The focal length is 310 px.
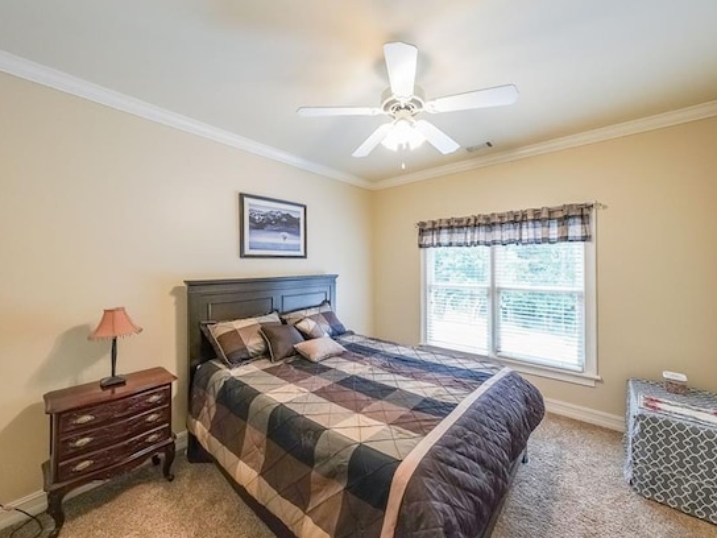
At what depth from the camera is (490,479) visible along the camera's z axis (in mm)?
1366

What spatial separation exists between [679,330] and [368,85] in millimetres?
3028

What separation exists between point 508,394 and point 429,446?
864mm

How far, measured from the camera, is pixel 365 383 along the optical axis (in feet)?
6.70

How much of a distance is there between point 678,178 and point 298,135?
317 centimetres

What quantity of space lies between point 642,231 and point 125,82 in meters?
4.04

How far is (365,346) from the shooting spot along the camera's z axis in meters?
2.87

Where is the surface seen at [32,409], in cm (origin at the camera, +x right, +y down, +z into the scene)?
(-194, 84, 193)

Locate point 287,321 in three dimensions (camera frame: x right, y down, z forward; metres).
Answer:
(-0.66, 0.50, 2.96)

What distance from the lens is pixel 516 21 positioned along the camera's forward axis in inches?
58.9

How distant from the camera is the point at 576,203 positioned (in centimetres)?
277

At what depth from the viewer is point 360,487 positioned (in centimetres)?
125

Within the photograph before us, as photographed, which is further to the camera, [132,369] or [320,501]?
[132,369]

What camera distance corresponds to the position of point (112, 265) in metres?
2.23

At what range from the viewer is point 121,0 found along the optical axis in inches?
57.4

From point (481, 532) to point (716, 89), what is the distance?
313cm

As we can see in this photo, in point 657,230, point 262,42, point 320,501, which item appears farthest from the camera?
point 657,230

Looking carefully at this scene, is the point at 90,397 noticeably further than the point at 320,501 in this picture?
Yes

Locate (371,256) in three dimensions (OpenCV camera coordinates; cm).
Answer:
(20, -18, 441)

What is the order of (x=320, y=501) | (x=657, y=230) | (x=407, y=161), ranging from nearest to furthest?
(x=320, y=501) → (x=657, y=230) → (x=407, y=161)

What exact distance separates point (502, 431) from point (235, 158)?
300cm

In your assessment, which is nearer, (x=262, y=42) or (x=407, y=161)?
(x=262, y=42)

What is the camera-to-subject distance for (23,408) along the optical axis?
191cm
